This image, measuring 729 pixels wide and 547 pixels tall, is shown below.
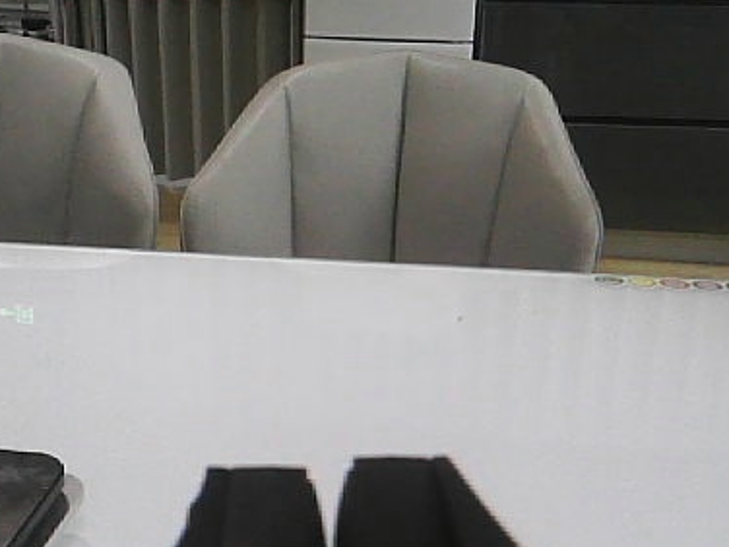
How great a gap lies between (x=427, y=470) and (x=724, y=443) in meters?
0.515

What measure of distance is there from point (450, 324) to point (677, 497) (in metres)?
0.259

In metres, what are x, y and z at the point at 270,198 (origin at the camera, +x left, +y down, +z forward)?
(0.113, -0.090, 1.144)

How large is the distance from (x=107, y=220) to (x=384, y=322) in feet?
1.603

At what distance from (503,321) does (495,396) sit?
0.461 feet

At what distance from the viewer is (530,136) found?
3.589 ft

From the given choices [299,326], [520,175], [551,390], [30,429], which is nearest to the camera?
[30,429]

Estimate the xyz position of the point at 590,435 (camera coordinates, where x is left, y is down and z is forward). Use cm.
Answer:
(-13.6, 9.8, 59.0)

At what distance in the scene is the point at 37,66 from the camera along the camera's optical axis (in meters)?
1.186

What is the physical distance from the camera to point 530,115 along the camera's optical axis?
1.107 m

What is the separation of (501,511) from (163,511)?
175mm

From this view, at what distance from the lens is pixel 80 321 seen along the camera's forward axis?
738 millimetres

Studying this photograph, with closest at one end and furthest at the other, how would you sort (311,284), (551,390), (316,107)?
1. (551,390)
2. (311,284)
3. (316,107)

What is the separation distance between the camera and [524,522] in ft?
1.633

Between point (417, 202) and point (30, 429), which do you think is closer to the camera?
point (30, 429)

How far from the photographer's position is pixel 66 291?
2.618ft

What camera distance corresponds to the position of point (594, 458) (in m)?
0.565

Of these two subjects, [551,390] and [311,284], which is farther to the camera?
[311,284]

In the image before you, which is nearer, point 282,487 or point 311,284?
point 282,487

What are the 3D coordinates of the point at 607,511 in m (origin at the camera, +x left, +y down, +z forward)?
(-0.127, 0.124, 0.512)

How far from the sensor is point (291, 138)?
115.9 cm

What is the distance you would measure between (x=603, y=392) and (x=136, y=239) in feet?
2.043

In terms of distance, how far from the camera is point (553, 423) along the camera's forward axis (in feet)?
1.976
